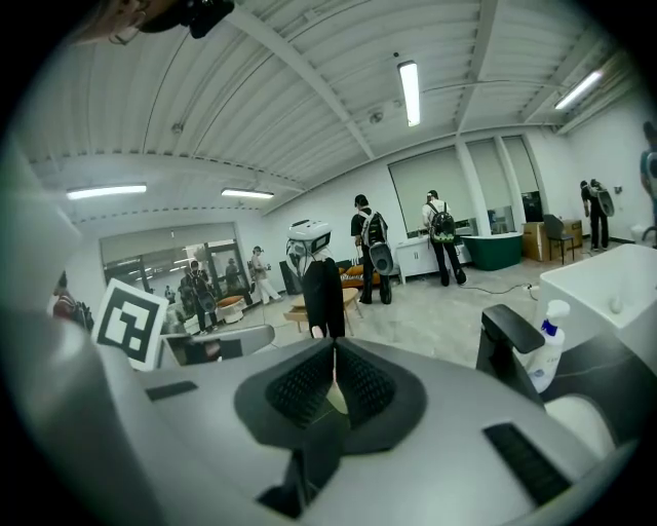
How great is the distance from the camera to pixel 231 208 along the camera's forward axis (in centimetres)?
378.8

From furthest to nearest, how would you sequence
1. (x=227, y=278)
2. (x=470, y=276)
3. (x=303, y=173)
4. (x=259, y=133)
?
1. (x=227, y=278)
2. (x=303, y=173)
3. (x=470, y=276)
4. (x=259, y=133)

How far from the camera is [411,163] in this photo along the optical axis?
9.245 ft

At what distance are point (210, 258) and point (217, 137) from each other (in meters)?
3.067

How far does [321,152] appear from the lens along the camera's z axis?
102.12 inches

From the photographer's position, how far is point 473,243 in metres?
2.189

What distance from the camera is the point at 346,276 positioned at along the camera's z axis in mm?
3275

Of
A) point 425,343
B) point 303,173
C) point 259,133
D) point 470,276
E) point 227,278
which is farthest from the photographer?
point 227,278

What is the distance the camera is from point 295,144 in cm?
214.9

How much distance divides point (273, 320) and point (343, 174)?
361.5 centimetres

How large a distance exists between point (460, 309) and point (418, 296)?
28.30 inches

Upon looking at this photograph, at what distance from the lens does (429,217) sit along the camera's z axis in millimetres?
2166

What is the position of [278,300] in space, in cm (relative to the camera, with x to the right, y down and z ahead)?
(-143.7, 102.7, 393.0)

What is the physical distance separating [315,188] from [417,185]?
8.218 ft

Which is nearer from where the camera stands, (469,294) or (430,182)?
(469,294)

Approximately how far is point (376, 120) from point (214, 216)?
4247mm

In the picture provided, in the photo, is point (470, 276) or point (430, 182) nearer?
point (470, 276)

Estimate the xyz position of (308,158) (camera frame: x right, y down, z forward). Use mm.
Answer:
(-477, -2035, 2702)

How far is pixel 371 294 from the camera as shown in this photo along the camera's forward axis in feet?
8.041

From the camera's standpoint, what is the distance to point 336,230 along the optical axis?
3872 mm

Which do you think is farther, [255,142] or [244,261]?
[244,261]

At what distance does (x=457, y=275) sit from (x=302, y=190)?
3.840 m

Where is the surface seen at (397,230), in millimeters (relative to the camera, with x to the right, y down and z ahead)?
(1428, -688, 3214)
